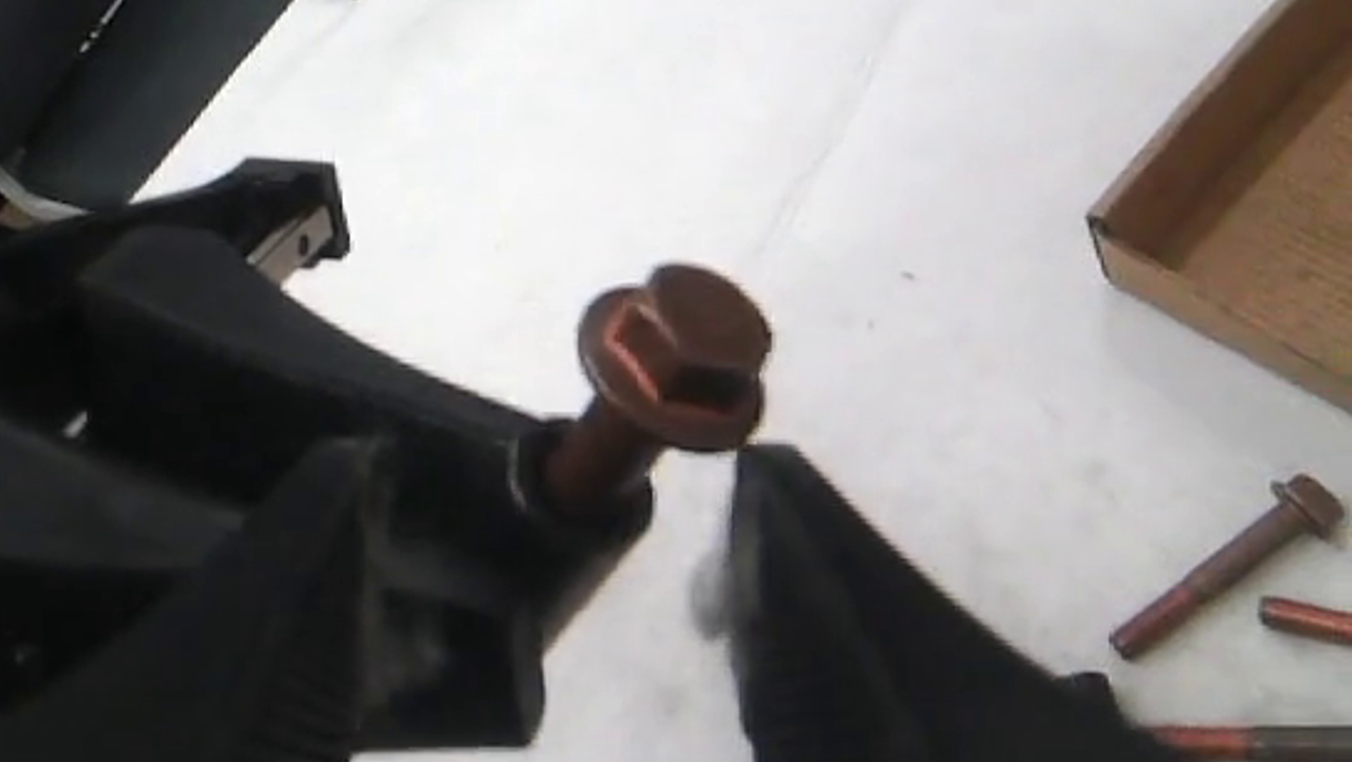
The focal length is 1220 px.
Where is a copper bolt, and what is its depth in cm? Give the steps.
Location: (676, 346)
Edge pixels: (600, 296), (674, 446)
Apparent size = √((674 − 600)² + (446 − 296)²) = 167 px
Physical size ≈ 1.6 cm
Depth = focal length × physical size ÷ apparent size = 1220 × 1.6 ÷ 167 = 11.7 cm
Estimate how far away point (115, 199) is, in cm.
132.0
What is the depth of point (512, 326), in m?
0.54
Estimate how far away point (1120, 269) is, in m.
0.40
